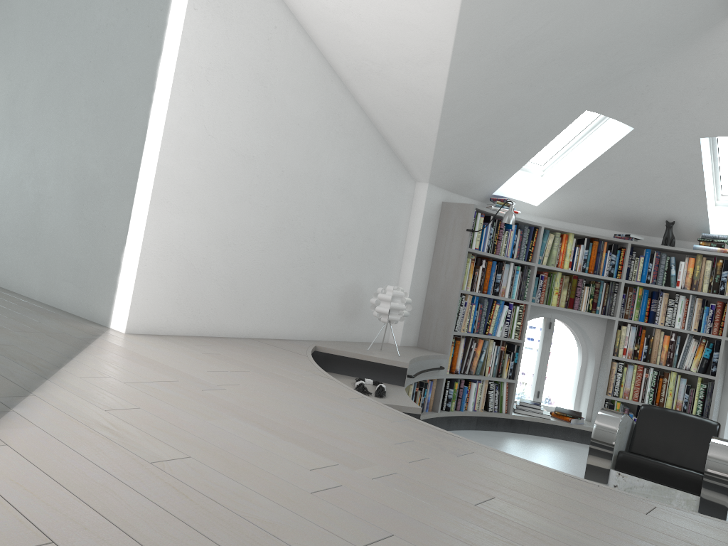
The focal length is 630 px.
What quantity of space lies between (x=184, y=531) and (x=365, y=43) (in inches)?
142

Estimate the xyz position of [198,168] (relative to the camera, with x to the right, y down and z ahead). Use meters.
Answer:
(-1.02, -0.53, 3.90)

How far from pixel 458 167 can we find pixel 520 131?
1.98 feet

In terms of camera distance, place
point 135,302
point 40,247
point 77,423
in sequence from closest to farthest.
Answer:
point 77,423 < point 135,302 < point 40,247

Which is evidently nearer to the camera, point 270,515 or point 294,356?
point 270,515

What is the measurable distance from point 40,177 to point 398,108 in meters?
2.67

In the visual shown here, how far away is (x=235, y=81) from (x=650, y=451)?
3725mm

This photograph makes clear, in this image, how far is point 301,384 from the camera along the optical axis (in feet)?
10.1

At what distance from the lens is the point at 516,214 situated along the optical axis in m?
6.06

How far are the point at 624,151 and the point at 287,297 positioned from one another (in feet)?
10.9

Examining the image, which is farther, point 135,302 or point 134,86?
point 134,86

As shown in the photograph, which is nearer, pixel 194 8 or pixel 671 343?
pixel 194 8

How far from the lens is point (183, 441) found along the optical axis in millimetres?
1888

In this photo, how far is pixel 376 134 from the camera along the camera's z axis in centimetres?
519

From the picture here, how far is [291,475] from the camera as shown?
176 centimetres

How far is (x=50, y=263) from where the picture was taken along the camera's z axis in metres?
4.31

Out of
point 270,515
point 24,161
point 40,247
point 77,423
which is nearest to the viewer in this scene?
point 270,515

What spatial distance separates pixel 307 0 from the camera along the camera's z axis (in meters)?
4.16

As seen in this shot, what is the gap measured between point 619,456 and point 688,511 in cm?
209

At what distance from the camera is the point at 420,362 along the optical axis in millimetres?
5135

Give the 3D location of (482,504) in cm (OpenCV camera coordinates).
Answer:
(34, 72, 181)

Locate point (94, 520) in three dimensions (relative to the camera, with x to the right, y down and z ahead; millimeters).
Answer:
(-550, 545, 1287)

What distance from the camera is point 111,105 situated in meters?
4.07
